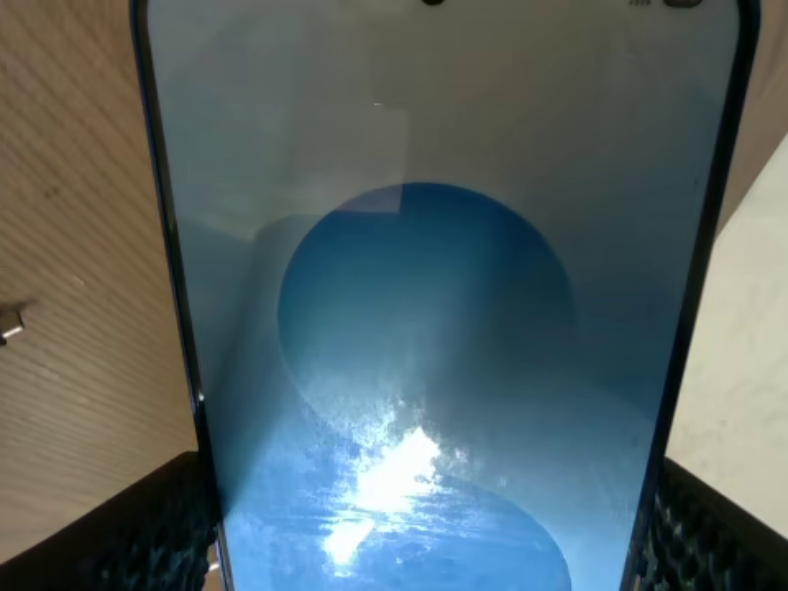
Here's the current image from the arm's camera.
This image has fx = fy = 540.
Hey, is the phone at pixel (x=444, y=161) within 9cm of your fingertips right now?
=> Yes.
